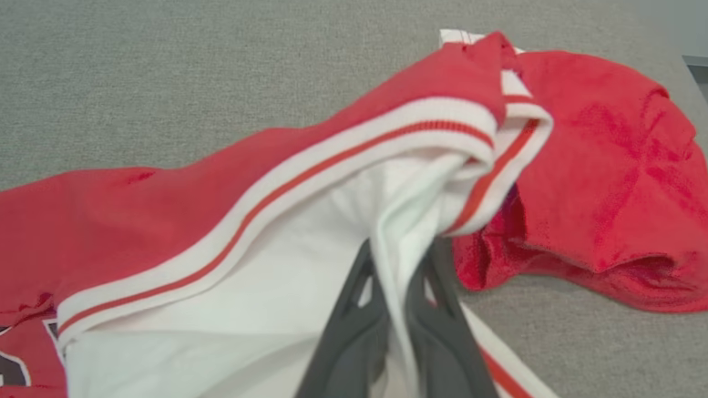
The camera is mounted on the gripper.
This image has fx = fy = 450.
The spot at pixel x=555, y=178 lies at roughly 20 centimeters from the camera.
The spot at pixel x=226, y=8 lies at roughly 34 centimeters from the camera.
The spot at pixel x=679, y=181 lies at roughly 23 centimeters from the camera.
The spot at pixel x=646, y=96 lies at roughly 25 centimeters from the camera.
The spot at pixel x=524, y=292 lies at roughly 22 centimeters from the camera.
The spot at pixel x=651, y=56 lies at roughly 32 centimeters from the camera.
